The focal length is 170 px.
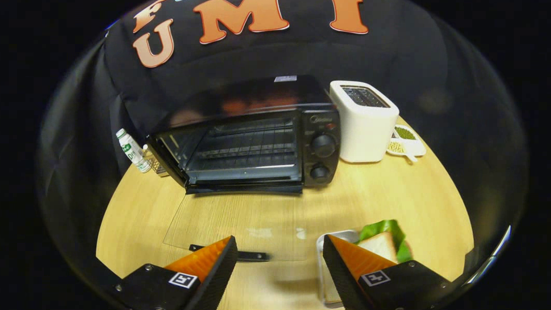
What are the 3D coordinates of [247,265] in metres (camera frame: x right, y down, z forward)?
(-0.051, 0.216, 0.229)

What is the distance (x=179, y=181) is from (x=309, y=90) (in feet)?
1.120

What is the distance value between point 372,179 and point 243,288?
1.173ft

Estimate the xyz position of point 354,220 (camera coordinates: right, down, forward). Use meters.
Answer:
(0.144, 0.134, 0.263)

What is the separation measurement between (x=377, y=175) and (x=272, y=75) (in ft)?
1.772

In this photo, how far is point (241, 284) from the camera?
0.657 ft

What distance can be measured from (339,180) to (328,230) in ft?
0.418

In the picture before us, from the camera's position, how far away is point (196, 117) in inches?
9.47

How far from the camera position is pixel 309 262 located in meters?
0.219

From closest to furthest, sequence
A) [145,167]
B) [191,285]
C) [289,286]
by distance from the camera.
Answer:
[191,285]
[289,286]
[145,167]

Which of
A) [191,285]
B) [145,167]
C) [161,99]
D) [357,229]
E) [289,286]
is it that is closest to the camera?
[191,285]

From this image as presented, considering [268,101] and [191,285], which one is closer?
[191,285]

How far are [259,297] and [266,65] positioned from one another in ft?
2.502

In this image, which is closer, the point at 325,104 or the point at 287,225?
the point at 325,104

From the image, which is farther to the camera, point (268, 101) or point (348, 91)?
point (348, 91)

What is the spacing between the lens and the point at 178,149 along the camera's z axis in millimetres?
317

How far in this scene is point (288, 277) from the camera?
203 millimetres

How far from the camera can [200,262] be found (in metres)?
0.085

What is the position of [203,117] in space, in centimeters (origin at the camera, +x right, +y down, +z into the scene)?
(-10.9, -6.8, 23.8)

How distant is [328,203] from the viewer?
11.93 inches

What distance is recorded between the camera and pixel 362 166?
358 millimetres

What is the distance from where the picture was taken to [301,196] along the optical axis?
324mm

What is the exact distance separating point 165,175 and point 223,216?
273 millimetres
